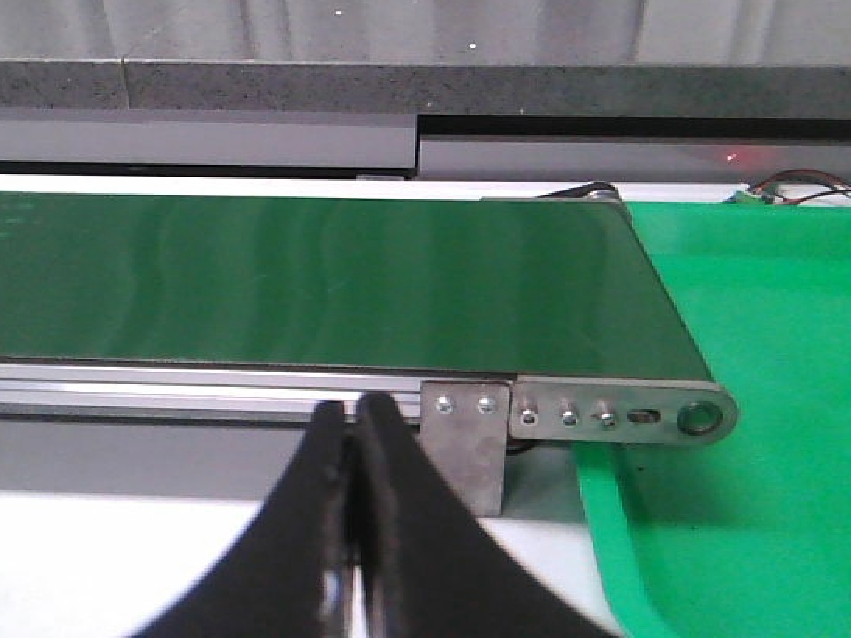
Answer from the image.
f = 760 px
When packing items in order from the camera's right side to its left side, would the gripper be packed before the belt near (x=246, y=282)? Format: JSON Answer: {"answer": "yes"}
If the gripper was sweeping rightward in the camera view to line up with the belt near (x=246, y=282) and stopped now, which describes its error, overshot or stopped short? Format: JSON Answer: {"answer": "overshot"}
